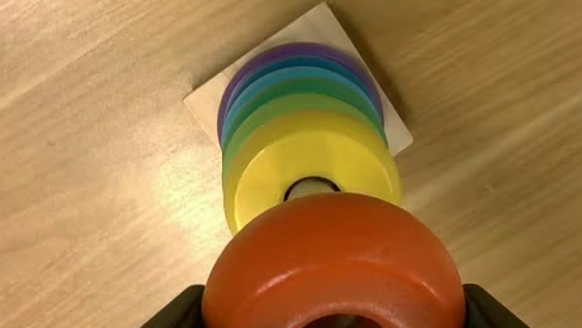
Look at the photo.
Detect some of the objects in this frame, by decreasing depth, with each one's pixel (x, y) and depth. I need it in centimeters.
purple toy ring: [290, 50]; 22.3 cm
yellow toy ring: [344, 150]; 13.8 cm

